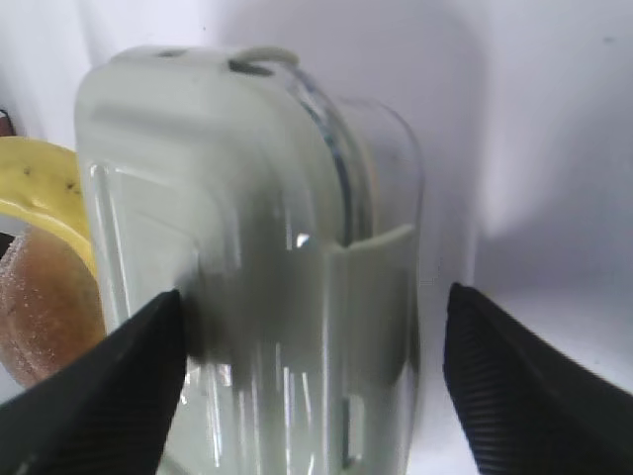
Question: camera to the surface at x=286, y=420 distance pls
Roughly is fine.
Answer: Around 0.11 m

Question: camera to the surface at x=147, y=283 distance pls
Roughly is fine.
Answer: Around 0.14 m

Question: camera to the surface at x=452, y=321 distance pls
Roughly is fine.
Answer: Around 0.11 m

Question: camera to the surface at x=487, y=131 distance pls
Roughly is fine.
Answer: Around 0.12 m

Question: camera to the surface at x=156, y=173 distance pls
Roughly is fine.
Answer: Around 0.12 m

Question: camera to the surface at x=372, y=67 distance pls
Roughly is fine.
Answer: Around 0.14 m

